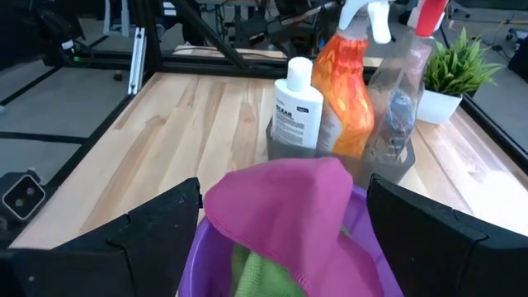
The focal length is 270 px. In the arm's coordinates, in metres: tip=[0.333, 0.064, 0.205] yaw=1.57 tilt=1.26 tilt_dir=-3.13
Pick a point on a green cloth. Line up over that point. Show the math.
Green cloth: at (260, 276)
Where the gripper would land: (282, 273)
Error right in the image ≈ -0.013 m
Error up in the image ≈ 0.010 m
Image right, in the arm's axes = (cos(yaw), sin(yaw)) = (cos(1.57), sin(1.57)) = (0.001, 1.000)
Image up, in the arm's axes = (-sin(yaw), cos(yaw)) = (-1.000, 0.001)
Move = error right × image right + error up × image up = -0.013 × (0.001, 1.000) + 0.010 × (-1.000, 0.001) = (-0.010, -0.013) m
Target = tip + move = (0.333, 0.064) + (-0.010, -0.013) = (0.323, 0.051) m
Distance to move = √((-0.010)² + (-0.013)²) = 0.016 m
Lined up to begin with (within 0.02 m)? 0.016 < 0.02, so yes
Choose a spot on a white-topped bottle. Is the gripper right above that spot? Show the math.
White-topped bottle: at (297, 111)
Where the gripper would land: (282, 273)
Error right in the image ≈ 0.031 m
Error up in the image ≈ 0.213 m
Image right, in the arm's axes = (cos(yaw), sin(yaw)) = (cos(1.57), sin(1.57)) = (0.001, 1.000)
Image up, in the arm's axes = (-sin(yaw), cos(yaw)) = (-1.000, 0.001)
Move = error right × image right + error up × image up = 0.031 × (0.001, 1.000) + 0.213 × (-1.000, 0.001) = (-0.213, 0.031) m
Target = tip + move = (0.333, 0.064) + (-0.213, 0.031) = (0.120, 0.095) m
Distance to move = √((-0.213)² + 0.031²) = 0.215 m
Lined up (within 0.02 m)? 0.215 ≥ 0.02, so no
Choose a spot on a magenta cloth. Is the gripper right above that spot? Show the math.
Magenta cloth: at (289, 215)
Where the gripper would land: (282, 273)
Error right in the image ≈ 0.007 m
Error up in the image ≈ 0.037 m
Image right, in the arm's axes = (cos(yaw), sin(yaw)) = (cos(1.57), sin(1.57)) = (0.001, 1.000)
Image up, in the arm's axes = (-sin(yaw), cos(yaw)) = (-1.000, 0.001)
Move = error right × image right + error up × image up = 0.007 × (0.001, 1.000) + 0.037 × (-1.000, 0.001) = (-0.037, 0.007) m
Target = tip + move = (0.333, 0.064) + (-0.037, 0.007) = (0.296, 0.071) m
Distance to move = √((-0.037)² + 0.007²) = 0.038 m
Lined up (within 0.02 m)? 0.038 ≥ 0.02, so no
